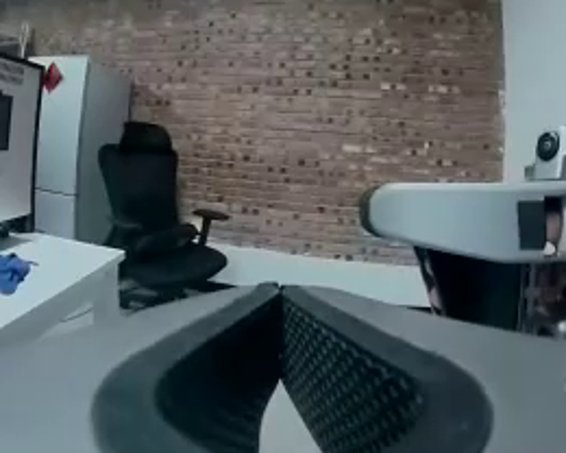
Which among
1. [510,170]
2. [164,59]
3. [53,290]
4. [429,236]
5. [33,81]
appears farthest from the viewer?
[164,59]

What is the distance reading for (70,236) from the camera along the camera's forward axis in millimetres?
1836

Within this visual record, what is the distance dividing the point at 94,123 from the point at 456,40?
95.68 inches

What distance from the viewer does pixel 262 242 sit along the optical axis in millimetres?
2305

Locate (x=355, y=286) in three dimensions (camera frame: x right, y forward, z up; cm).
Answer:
(47.9, 223.8, -40.7)

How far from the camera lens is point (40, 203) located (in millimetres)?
1825

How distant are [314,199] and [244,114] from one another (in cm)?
74.4

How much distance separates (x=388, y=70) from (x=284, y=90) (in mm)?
710

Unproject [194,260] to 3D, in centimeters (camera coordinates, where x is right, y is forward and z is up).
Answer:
(-46.1, 175.3, -18.8)

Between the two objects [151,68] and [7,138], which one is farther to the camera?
[151,68]

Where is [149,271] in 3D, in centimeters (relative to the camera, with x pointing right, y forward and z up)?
(-62.6, 154.0, -23.1)

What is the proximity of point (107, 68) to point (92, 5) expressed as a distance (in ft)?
3.213

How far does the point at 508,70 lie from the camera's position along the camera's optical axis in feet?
5.731

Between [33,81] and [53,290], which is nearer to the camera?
[53,290]

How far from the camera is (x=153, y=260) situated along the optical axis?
167.4 cm

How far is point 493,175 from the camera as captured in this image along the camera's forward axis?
1961 mm

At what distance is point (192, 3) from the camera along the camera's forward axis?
6.457 ft

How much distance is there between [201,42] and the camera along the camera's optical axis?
2.033m

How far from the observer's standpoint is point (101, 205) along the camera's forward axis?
2.028 metres

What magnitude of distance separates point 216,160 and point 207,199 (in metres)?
0.287

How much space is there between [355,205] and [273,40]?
1.254m

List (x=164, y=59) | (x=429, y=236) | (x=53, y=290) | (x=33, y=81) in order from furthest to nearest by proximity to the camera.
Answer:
(x=164, y=59) > (x=33, y=81) > (x=53, y=290) > (x=429, y=236)

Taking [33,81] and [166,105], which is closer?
[33,81]
